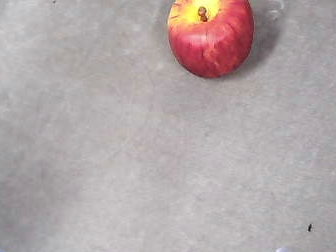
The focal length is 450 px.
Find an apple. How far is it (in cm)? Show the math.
Location: (210, 28)
Edge pixels: (167, 29), (254, 29)
Size in pixels = 254 − 167 = 87 px
True size ≈ 6.8 cm
Distance = focal length × true size / size in pixels = 450 × 6.8 / 87 = 35.2 cm
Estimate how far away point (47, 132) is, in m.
0.43
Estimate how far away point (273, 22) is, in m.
0.41
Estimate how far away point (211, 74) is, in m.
0.38
